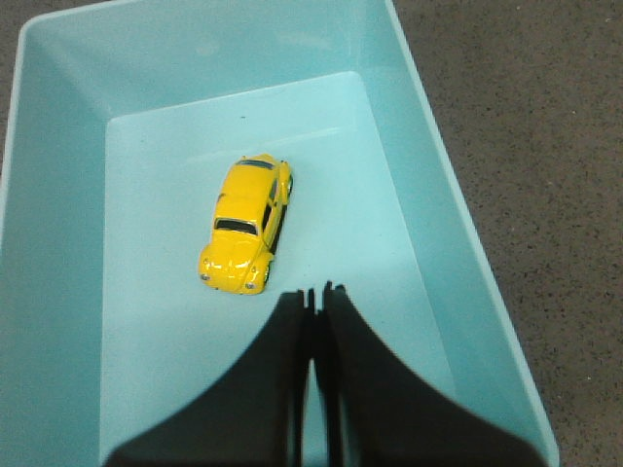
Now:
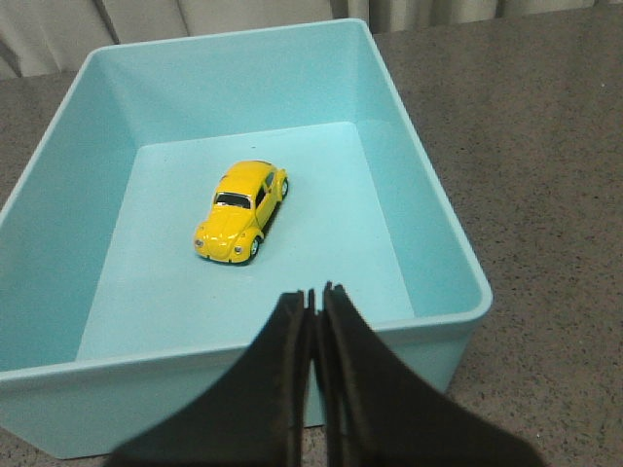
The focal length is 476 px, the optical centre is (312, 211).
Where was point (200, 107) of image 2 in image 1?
[172, 73]
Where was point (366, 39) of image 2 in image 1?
out of view
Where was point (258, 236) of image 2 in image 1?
[269, 262]
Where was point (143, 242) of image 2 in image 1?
[139, 264]
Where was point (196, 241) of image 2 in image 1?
[201, 275]
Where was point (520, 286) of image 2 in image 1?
[553, 306]
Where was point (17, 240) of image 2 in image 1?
[8, 359]
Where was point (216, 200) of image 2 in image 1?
[217, 225]
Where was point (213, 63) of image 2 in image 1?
[182, 24]
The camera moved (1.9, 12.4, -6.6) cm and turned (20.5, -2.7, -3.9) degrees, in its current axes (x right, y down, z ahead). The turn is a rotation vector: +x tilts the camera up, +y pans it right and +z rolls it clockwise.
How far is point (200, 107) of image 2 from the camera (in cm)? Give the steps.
Same point in image 1: (172, 73)
Lens distortion: small
With the camera's turn undone = (172, 73) rotated by (-20.5, 2.7, 3.9) degrees = (205, 240)
Shift in y = 240 - 107 = 133 px
Pixels from centre = 240 - 211 = 29 px
Depth = (focal length * move down - pixels from centre * move ahead) / shift = (476 * 12.4 - 29 * (-6.6)) / 133 = (5902.4 - (-191.4)) / 133 = 6093.8 / 133 = 45.8 cm
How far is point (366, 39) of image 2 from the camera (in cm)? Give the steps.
Same point in image 1: out of view, so can't triangulate
Estimated depth ~ 39.7 cm
